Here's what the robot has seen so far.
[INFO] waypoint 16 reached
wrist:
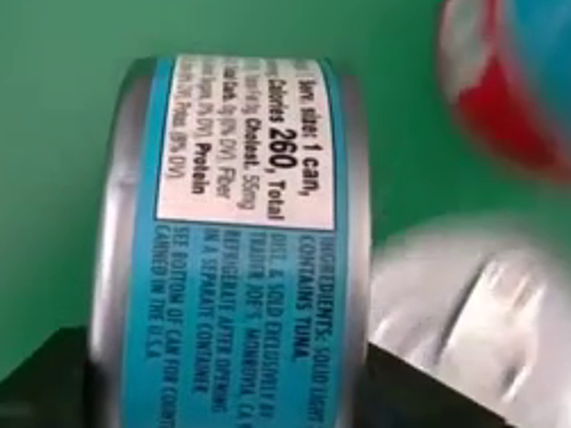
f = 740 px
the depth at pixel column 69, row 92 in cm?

19.5cm, roughly.

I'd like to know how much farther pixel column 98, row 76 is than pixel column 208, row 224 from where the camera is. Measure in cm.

Around 10.7cm, I think.

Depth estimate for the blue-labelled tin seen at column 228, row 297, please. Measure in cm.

Depth: 8.9cm.

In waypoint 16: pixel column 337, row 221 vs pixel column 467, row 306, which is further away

Pixel column 467, row 306 is more distant.

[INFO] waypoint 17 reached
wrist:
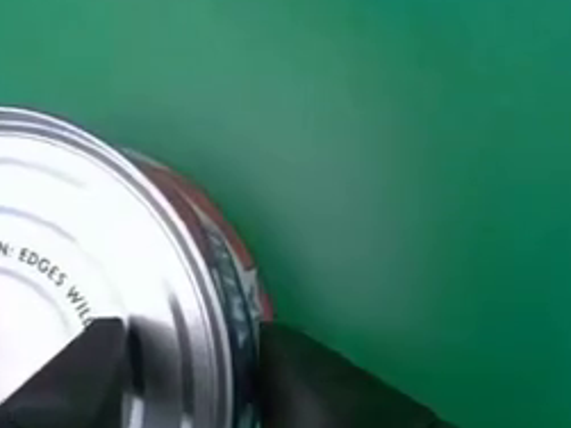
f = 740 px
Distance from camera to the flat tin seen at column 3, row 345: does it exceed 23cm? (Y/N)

N.

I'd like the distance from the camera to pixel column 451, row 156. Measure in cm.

I'd estimate 12.4cm.

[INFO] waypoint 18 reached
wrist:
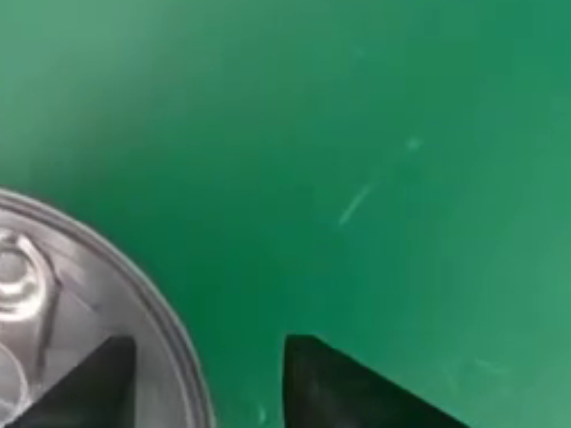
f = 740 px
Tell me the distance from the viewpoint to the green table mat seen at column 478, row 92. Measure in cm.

15.6cm, roughly.

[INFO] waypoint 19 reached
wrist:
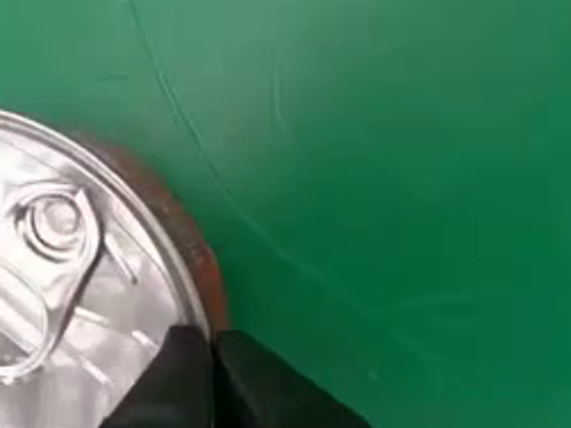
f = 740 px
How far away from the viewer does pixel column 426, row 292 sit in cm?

Maybe 13.3cm.

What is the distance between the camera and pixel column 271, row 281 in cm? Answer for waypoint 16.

Somewhere near 9.0cm.

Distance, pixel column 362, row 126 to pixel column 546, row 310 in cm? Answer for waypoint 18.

That's roughly 5.4cm.

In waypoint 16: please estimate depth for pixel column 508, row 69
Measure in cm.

19.3cm from the camera.

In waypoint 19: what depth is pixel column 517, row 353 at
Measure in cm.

13.4cm, roughly.

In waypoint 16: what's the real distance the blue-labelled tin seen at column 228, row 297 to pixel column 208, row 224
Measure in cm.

Estimated: 0.9cm.

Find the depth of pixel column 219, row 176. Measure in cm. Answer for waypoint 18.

About 14.4cm from the camera.

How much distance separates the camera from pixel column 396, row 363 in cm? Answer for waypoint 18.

Depth: 15.6cm.

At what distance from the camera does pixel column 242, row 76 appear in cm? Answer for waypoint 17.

Somewhere near 13.1cm.

